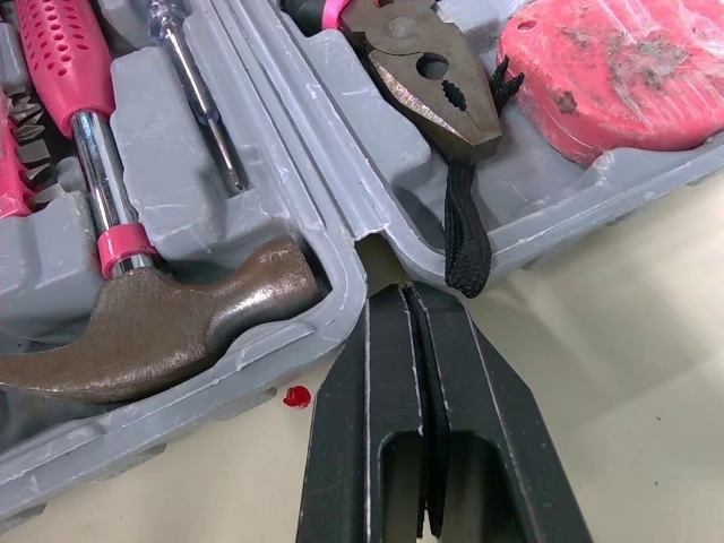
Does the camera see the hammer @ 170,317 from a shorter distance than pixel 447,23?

yes

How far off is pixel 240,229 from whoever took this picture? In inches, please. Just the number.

4.1

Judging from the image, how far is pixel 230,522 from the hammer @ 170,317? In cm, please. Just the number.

4.4

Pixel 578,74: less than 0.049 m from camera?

no

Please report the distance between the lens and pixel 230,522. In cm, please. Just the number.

9.0

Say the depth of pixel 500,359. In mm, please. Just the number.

71

